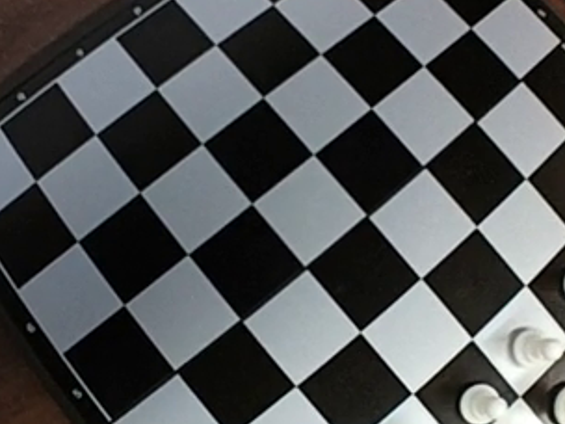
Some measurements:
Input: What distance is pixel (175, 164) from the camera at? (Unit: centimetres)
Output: ~25 cm
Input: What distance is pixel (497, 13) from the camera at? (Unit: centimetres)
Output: ~27 cm
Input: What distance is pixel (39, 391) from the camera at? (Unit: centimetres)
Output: ~24 cm
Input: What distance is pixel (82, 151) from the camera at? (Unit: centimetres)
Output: ~25 cm
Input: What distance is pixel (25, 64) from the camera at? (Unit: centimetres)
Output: ~27 cm
